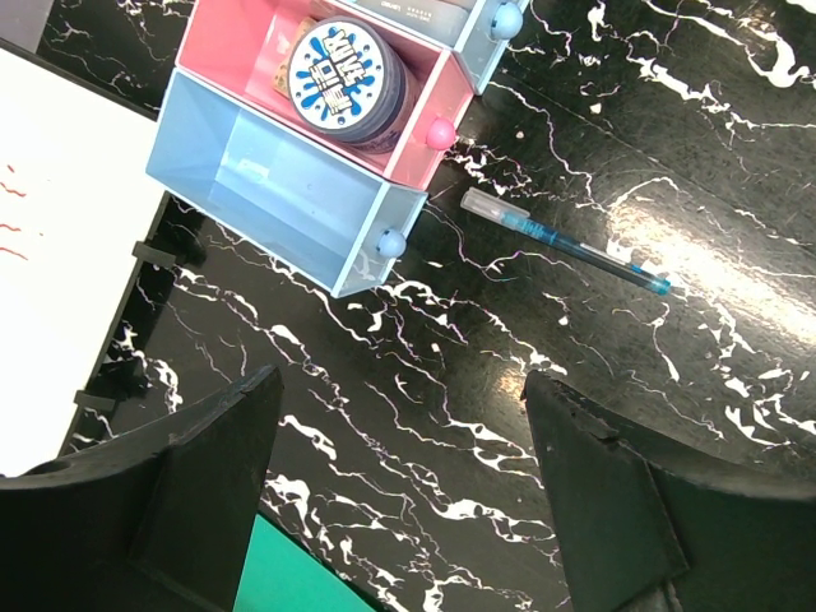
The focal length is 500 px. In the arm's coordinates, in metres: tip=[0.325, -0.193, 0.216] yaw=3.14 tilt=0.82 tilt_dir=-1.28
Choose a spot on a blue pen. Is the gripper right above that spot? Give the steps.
Blue pen: at (488, 207)
Spot straight below the gripper: (493, 315)
Error right in the picture: about -0.003 m
Error up in the picture: about 0.073 m
Picture right, in the arm's axes = (cos(yaw), sin(yaw)) = (cos(3.14), sin(3.14)) = (-1.000, 0.002)
Picture up, in the arm's axes = (-sin(yaw), cos(yaw)) = (-0.002, -1.000)
Move = error right * picture right + error up * picture up = -0.003 * (-1.000, 0.002) + 0.073 * (-0.002, -1.000) = (0.003, -0.073) m
New position = tip + move = (0.325, -0.193) + (0.003, -0.073) = (0.328, -0.266) m
Length of the move = sqrt(0.003^2 + (-0.073)^2) = 0.073 m
Lined up (within 0.02 m)? 0.073 >= 0.02, so no
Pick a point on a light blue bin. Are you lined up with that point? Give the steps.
Light blue bin: at (290, 196)
Spot straight below the gripper: (493, 315)
Error right in the picture: about -0.155 m
Error up in the picture: about 0.085 m
Picture right, in the arm's axes = (cos(yaw), sin(yaw)) = (cos(3.14), sin(3.14)) = (-1.000, 0.002)
Picture up, in the arm's axes = (-sin(yaw), cos(yaw)) = (-0.002, -1.000)
Move = error right * picture right + error up * picture up = -0.155 * (-1.000, 0.002) + 0.085 * (-0.002, -1.000) = (0.155, -0.085) m
New position = tip + move = (0.325, -0.193) + (0.155, -0.085) = (0.480, -0.278) m
Length of the move = sqrt(0.155^2 + (-0.085)^2) = 0.177 m
Lined up (within 0.02 m)? 0.177 >= 0.02, so no
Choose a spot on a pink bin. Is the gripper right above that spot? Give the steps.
Pink bin: at (236, 43)
Spot straight below the gripper: (493, 315)
Error right in the picture: about -0.179 m
Error up in the picture: about 0.188 m
Picture right, in the arm's axes = (cos(yaw), sin(yaw)) = (cos(3.14), sin(3.14)) = (-1.000, 0.002)
Picture up, in the arm's axes = (-sin(yaw), cos(yaw)) = (-0.002, -1.000)
Move = error right * picture right + error up * picture up = -0.179 * (-1.000, 0.002) + 0.188 * (-0.002, -1.000) = (0.179, -0.188) m
New position = tip + move = (0.325, -0.193) + (0.179, -0.188) = (0.504, -0.381) m
Length of the move = sqrt(0.179^2 + (-0.188)^2) = 0.260 m
Lined up (within 0.02 m)? 0.260 >= 0.02, so no
